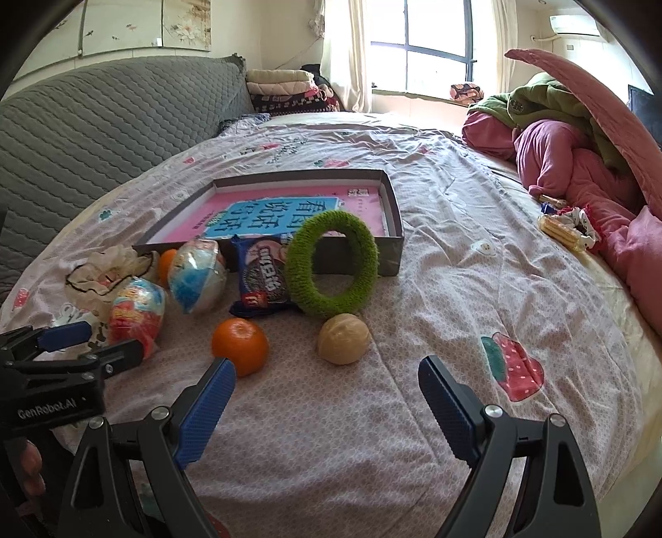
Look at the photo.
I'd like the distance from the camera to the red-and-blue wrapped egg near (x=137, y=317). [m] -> 0.154 m or so.
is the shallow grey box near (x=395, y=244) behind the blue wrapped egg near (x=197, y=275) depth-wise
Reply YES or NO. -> YES
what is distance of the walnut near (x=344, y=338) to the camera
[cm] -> I'd say 15.5 cm.
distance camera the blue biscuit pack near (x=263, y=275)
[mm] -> Depth: 189 mm.
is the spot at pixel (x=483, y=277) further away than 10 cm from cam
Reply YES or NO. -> YES
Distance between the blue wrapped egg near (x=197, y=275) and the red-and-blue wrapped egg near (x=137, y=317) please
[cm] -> That's roughly 6.1 cm.
